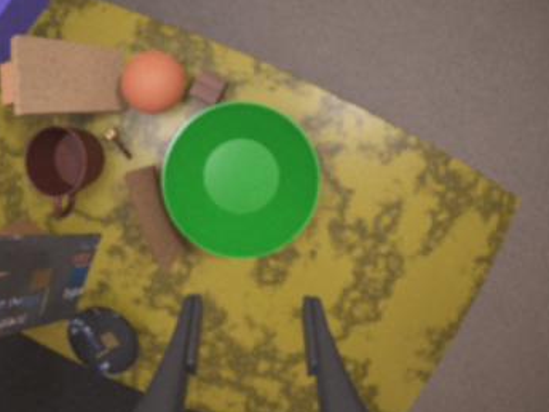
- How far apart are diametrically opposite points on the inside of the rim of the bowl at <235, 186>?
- Approximately 16.9 cm
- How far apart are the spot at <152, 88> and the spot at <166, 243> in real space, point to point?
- Approximately 16.8 cm
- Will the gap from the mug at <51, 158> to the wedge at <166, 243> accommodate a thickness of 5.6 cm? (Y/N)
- N
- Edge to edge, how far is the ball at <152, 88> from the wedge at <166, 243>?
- Approximately 6.1 cm
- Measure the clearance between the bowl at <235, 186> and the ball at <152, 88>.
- Approximately 3.4 cm
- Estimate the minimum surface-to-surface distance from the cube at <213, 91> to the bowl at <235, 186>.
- Approximately 1.7 cm
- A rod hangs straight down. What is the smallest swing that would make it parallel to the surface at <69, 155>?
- Approximately 90°
